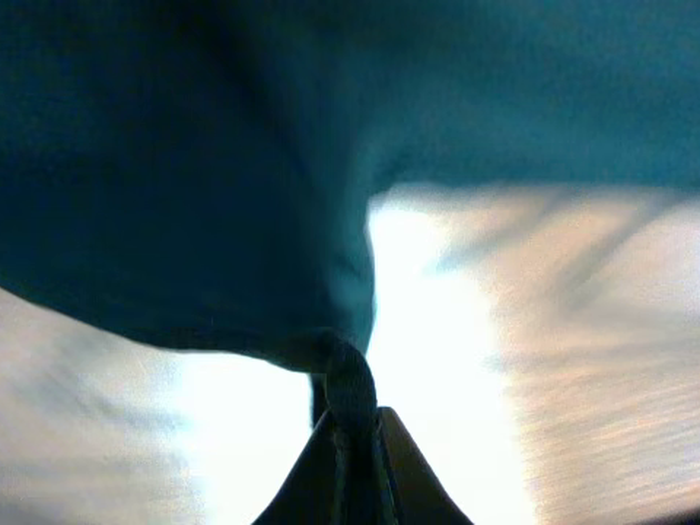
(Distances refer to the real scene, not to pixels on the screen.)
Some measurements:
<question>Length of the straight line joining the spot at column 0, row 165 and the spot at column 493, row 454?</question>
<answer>0.214 meters</answer>
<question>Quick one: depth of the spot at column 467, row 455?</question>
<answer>0.209 meters</answer>
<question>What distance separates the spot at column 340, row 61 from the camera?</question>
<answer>0.134 meters</answer>
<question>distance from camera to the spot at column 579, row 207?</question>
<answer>0.170 meters</answer>
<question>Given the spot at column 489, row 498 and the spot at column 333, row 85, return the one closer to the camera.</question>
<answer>the spot at column 333, row 85</answer>
